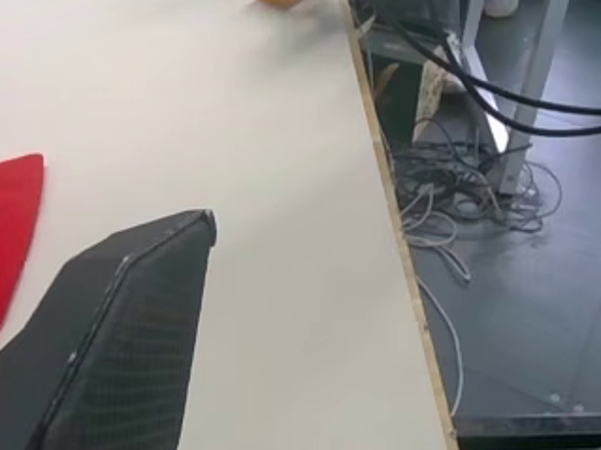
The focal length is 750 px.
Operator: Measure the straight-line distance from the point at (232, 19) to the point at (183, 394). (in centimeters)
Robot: approximately 52.5 centimeters
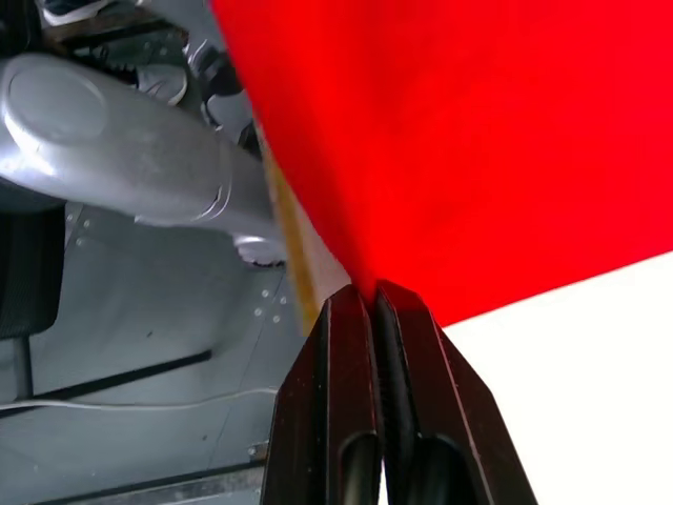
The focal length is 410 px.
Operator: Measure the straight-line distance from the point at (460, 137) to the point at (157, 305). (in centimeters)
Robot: approximately 87.2 centimeters
